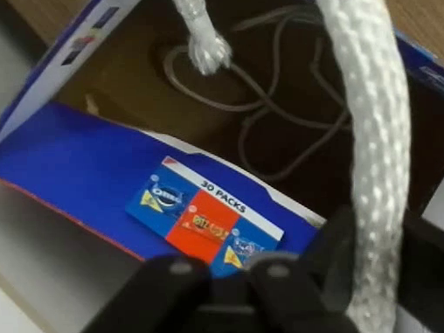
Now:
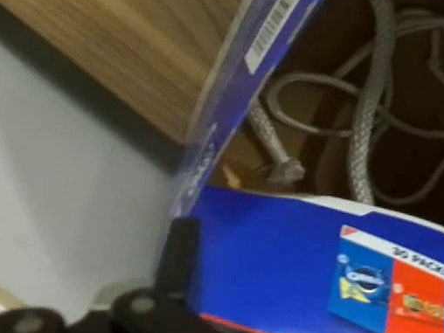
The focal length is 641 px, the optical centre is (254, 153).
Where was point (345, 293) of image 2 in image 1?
[144, 201]
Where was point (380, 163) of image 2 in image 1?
[259, 141]
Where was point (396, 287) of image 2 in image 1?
[191, 208]
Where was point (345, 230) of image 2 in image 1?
[167, 159]
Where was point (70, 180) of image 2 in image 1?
out of view
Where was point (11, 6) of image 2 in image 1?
out of view
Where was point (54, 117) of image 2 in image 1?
out of view
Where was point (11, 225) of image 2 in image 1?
out of view
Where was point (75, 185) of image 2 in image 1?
out of view
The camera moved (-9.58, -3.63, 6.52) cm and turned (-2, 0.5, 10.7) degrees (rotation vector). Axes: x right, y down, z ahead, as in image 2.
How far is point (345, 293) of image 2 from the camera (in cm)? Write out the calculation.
In image 1: (144, 201)
Lens distortion: small
With the camera's turn undone = (144, 201) rotated by (2, -0.5, -10.7) degrees = (147, 199)
Disparity in x = 147 - 345 = -198 px
Pixels from centre = 147 - 254 = -107 px
Depth = (focal length * move right - pixels from centre * move ahead) / disparity = (641 * (-9.58) - (-107) * 6.52) / (-198) = (-6140.78 - (-697.64)) / (-198) = -5443.14 / (-198) = 27.5 cm
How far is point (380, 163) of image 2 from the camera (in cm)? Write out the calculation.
In image 1: (259, 141)
Lens distortion: small
With the camera's turn undone = (259, 141) rotated by (2, -0.5, -10.7) degrees = (249, 119)
Disparity in x = 249 - 380 = -131 px
Pixels from centre = 249 - 254 = -5 px
Depth = (focal length * move right - pixels from centre * move ahead) / disparity = (641 * (-9.58) - (-5) * 6.52) / (-131) = (-6140.78 - (-32.6)) / (-131) = -6108.18 / (-131) = 46.6 cm
